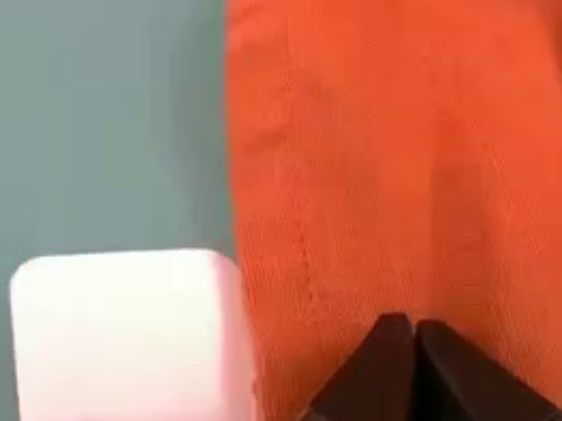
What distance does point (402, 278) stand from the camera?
11.2 centimetres

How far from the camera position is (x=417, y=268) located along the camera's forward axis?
0.369ft

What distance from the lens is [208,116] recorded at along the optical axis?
13.2 cm

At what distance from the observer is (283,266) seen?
11.2 centimetres

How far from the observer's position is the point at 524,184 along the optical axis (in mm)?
113

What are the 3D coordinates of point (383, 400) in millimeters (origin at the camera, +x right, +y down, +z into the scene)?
(12, 21, 76)

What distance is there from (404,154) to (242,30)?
0.114 feet

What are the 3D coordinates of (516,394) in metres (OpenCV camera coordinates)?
(0.027, 0.021, 0.076)

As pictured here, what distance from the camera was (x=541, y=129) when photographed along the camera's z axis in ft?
0.38

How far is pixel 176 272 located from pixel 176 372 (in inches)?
0.63

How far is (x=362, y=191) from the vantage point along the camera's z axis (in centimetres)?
11.4

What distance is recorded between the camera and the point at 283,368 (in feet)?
0.36

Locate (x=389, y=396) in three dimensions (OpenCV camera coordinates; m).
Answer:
(0.012, 0.021, 0.077)

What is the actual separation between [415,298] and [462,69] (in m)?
0.04

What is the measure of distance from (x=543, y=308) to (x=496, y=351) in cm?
1.0

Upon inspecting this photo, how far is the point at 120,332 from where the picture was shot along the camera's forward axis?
11.3 centimetres

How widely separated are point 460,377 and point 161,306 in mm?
52
